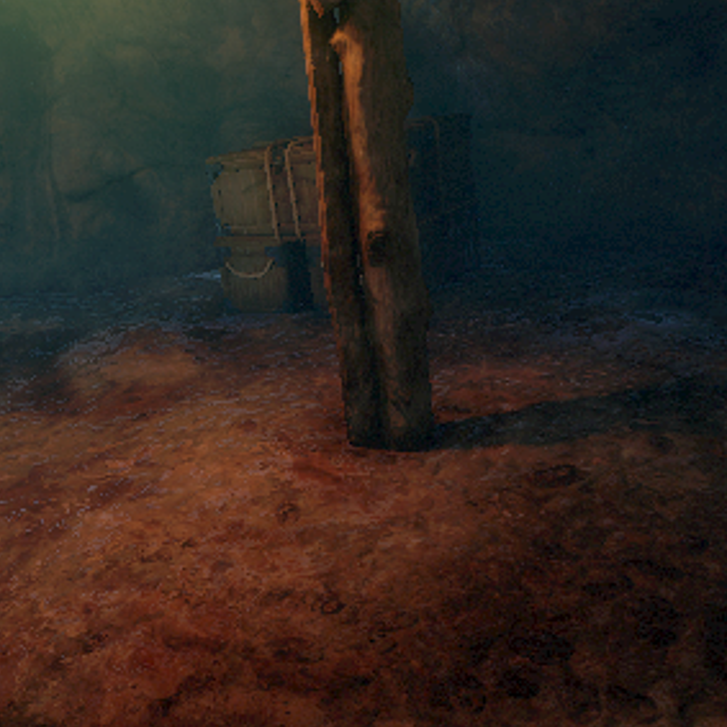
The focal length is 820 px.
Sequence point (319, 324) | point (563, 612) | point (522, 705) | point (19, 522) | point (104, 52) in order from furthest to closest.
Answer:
point (104, 52)
point (319, 324)
point (19, 522)
point (563, 612)
point (522, 705)

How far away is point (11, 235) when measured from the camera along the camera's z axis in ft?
40.0

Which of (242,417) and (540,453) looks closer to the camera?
(540,453)

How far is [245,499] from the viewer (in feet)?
15.1

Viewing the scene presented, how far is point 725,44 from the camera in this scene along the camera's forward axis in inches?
373

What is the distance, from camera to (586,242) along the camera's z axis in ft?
33.9

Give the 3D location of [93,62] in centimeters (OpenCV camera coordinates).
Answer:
(-414, -456, 1219)

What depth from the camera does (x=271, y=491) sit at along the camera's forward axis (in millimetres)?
4650

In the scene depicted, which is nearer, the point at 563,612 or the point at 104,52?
the point at 563,612

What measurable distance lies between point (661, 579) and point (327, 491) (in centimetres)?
173

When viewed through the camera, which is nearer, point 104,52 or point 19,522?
point 19,522

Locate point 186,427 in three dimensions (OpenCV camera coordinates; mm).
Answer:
(-1305, 474, 5812)

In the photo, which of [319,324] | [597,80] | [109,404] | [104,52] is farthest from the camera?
[104,52]

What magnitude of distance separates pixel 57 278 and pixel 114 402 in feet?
19.9

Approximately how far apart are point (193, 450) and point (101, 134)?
828cm

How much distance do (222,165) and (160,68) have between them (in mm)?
5061

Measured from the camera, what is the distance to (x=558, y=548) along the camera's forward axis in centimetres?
405

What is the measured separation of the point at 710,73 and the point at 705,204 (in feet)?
4.62

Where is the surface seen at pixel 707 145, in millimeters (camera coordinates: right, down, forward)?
(3367, -2191, 9450)

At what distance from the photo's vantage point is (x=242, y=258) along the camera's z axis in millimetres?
8953

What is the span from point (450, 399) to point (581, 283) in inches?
124

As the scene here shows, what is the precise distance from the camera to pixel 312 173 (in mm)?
8122

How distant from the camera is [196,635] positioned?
3520 mm
